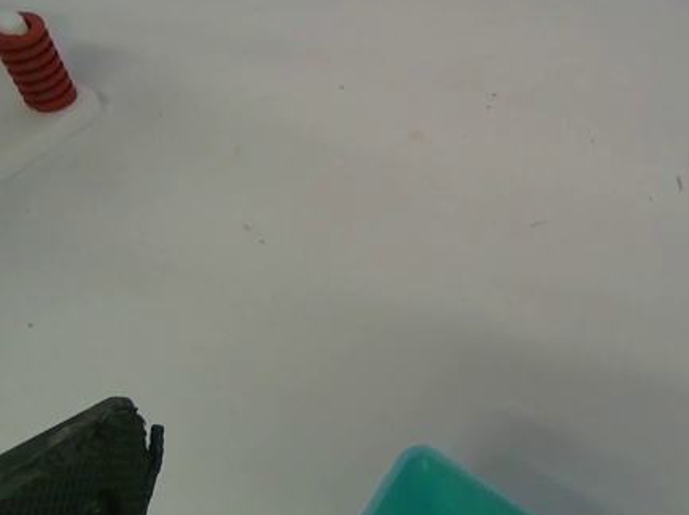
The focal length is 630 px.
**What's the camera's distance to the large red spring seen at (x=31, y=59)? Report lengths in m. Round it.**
0.36 m

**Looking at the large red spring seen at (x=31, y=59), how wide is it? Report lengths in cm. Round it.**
3 cm

